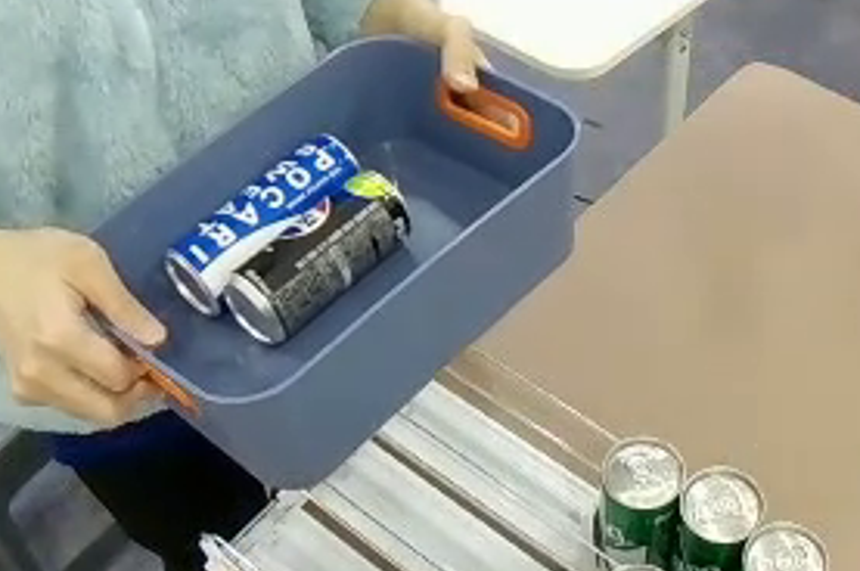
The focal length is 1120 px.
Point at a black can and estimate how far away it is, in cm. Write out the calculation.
Pixel: (287, 287)
Opposite edges: (239, 323), (396, 192)
Apparent span = √((396 − 239)² + (323 − 192)²) = 204 px
Actual span ≈ 12.4 cm
Distance = focal length × actual span / apparent span = 1120 × 12.4 / 204 = 68.1 cm
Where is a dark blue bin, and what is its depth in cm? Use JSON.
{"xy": [293, 404], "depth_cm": 56.4}
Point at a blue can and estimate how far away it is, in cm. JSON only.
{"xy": [315, 172], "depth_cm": 68.2}
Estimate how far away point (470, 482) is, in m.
0.84
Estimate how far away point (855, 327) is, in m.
0.92
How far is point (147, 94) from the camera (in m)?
0.68
